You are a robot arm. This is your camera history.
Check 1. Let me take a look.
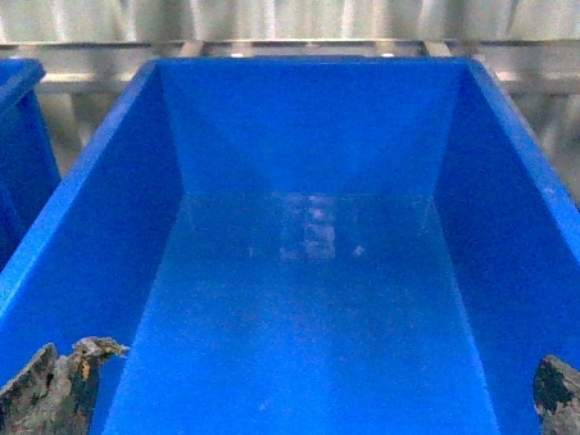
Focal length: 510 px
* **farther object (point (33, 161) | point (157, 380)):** point (33, 161)
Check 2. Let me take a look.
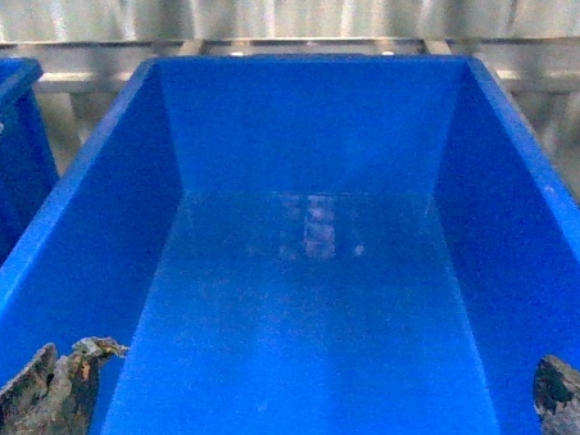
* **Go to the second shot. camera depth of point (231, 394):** 426 mm
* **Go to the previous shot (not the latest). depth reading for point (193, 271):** 549 mm
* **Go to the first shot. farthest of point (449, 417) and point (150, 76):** point (150, 76)
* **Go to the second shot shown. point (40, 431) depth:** 77 mm
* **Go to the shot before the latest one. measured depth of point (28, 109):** 508 mm
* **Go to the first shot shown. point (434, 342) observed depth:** 466 mm
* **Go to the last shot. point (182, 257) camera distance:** 570 mm
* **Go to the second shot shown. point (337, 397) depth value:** 424 mm
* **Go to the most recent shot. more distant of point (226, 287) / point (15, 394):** point (226, 287)
